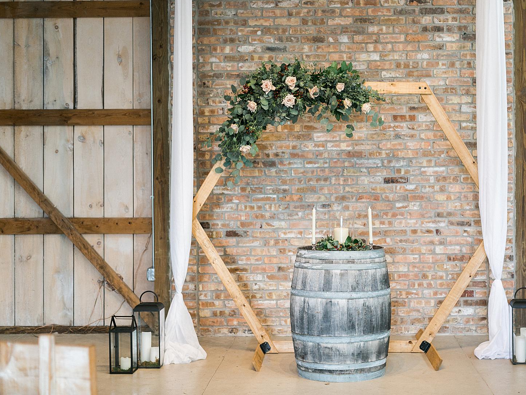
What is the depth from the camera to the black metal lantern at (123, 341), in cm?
364.6
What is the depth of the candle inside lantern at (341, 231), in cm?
361.1
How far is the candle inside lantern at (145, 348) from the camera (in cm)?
376.6
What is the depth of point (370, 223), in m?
3.67
